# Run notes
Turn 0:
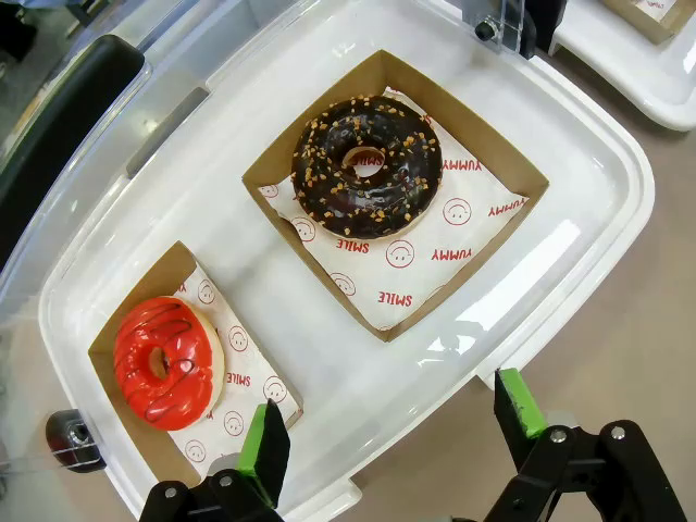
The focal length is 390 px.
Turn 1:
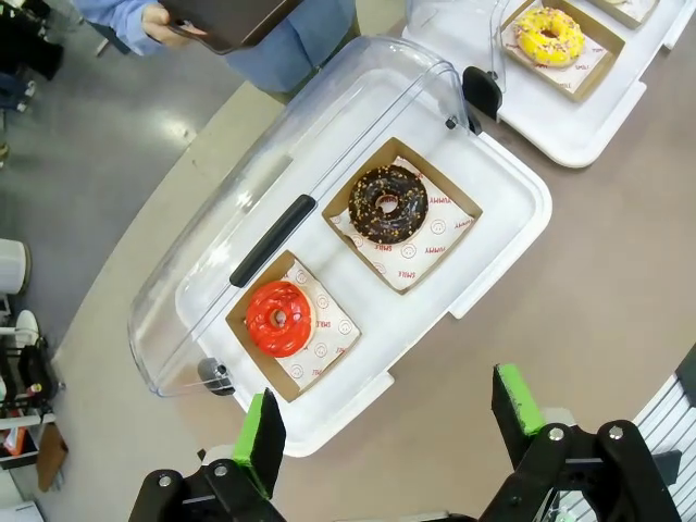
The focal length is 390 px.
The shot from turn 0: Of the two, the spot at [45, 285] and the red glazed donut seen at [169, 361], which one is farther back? the spot at [45, 285]
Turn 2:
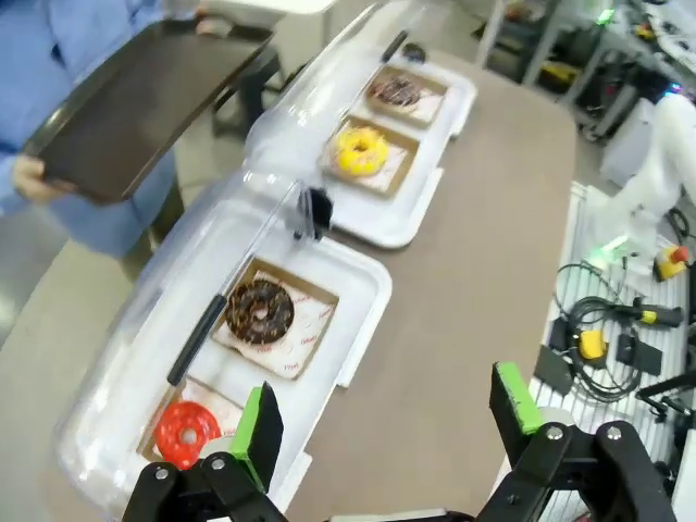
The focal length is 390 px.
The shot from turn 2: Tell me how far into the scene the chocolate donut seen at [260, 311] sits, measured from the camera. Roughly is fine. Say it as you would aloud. twenty inches
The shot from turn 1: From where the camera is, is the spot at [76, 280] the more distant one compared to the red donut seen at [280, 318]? yep
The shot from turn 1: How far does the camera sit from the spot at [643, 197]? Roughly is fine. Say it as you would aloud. fifteen inches
